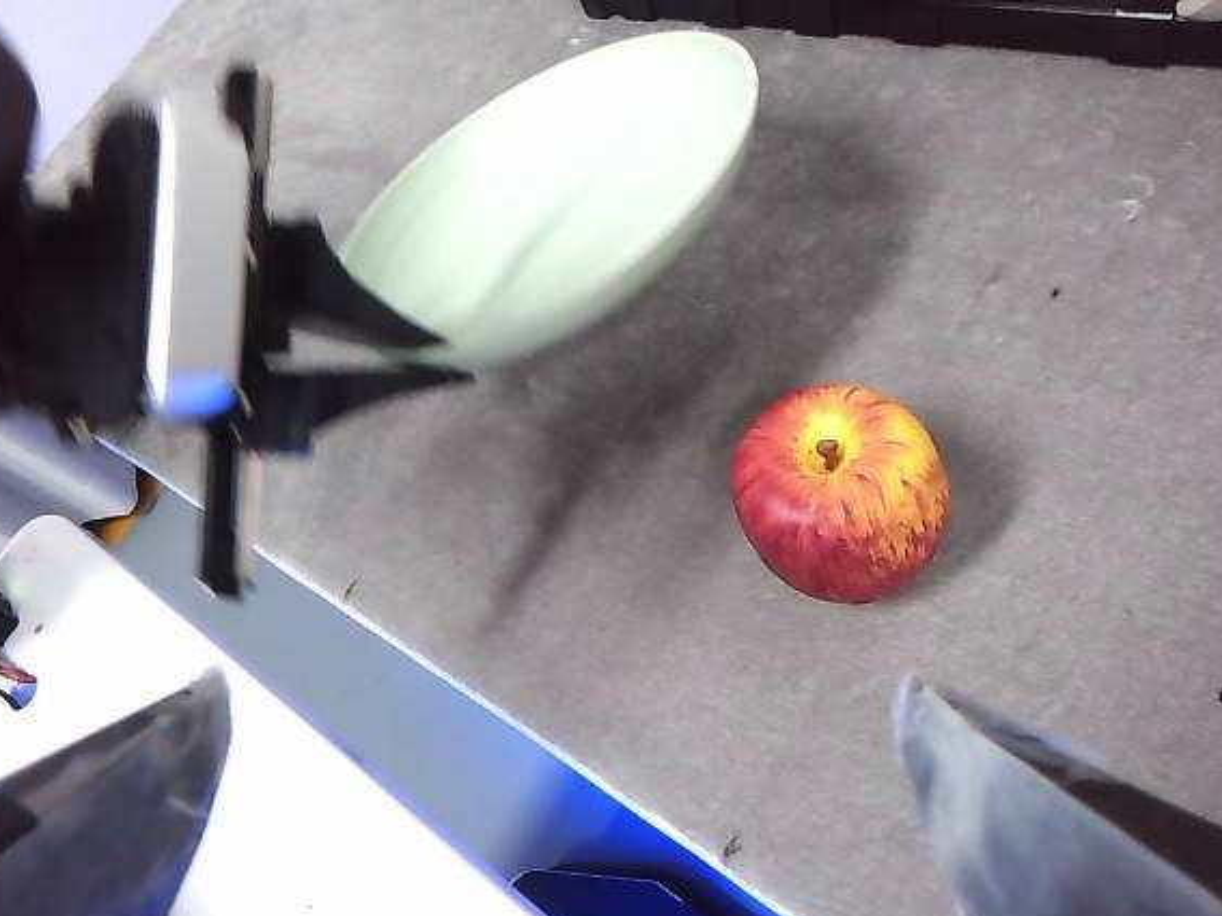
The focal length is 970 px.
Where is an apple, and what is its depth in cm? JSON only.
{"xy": [843, 490], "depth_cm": 30.9}
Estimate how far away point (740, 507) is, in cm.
33.2
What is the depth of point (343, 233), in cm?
59.3
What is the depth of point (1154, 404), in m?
0.35
